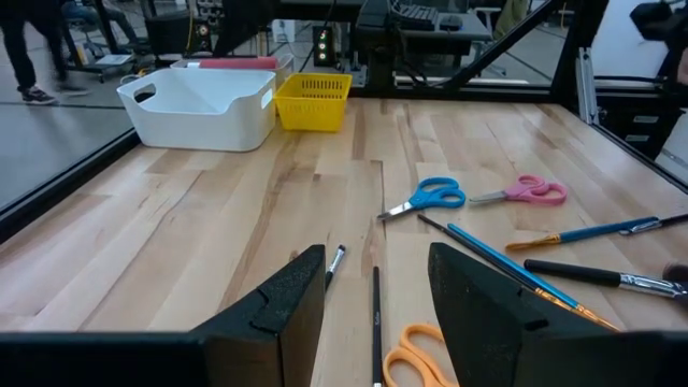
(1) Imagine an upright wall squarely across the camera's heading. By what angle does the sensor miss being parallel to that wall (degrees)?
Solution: 32 deg
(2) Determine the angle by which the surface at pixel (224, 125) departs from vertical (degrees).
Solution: 7 deg
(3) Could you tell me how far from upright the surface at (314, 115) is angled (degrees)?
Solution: 6 deg
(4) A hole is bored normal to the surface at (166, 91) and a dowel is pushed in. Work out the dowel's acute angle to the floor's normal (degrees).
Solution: 71 deg
